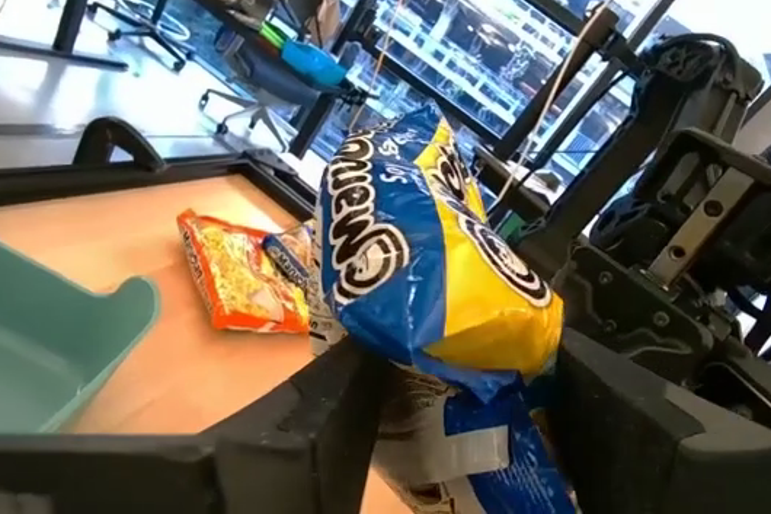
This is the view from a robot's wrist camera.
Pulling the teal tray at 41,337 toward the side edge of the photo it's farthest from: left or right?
Right.
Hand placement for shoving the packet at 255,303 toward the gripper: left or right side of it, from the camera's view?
Left.
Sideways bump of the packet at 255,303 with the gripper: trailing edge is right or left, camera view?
Right.
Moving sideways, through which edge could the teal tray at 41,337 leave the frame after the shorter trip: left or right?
Left.
